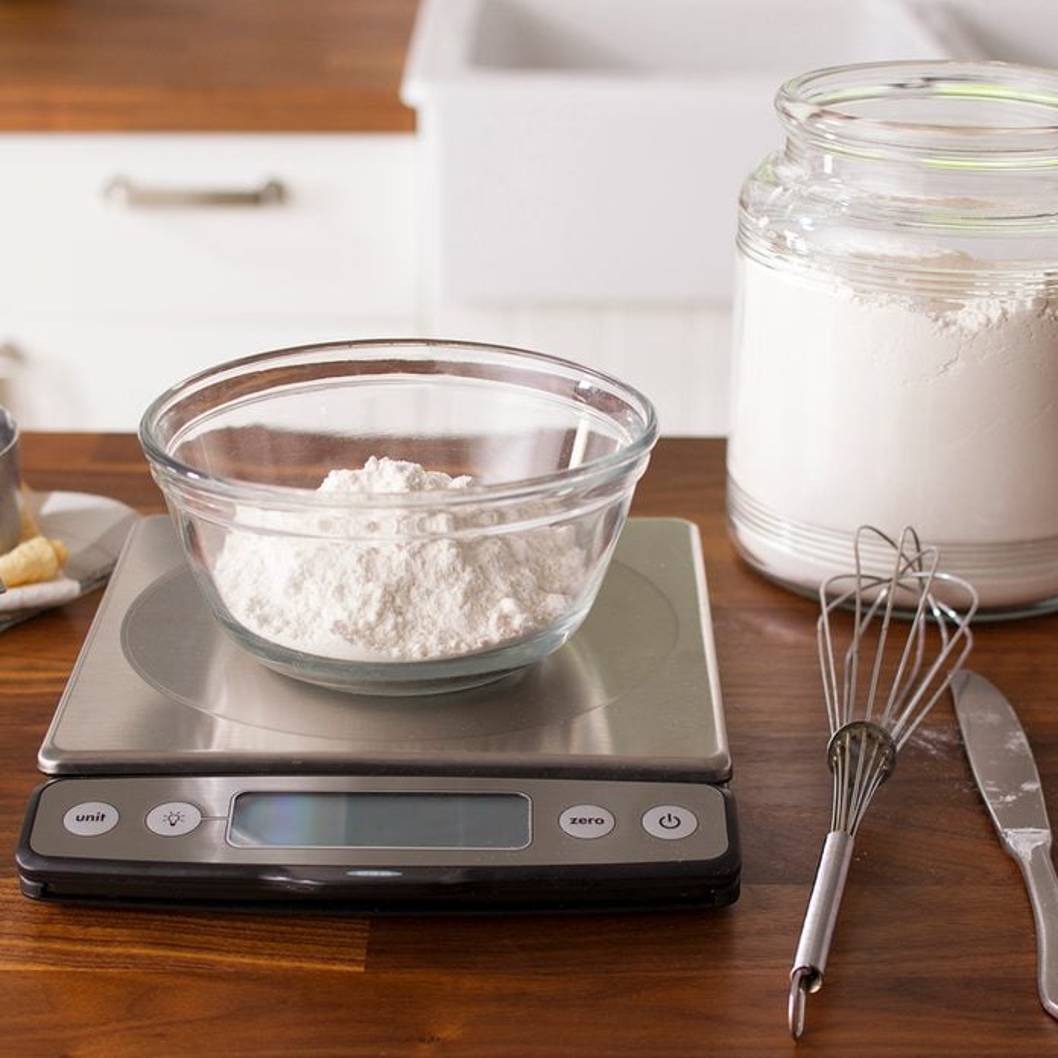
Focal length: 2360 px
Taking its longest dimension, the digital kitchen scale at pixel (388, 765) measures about 19.6 centimeters.
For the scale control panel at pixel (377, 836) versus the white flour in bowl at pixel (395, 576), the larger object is the scale control panel.
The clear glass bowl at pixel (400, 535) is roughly 13.8 centimeters across.
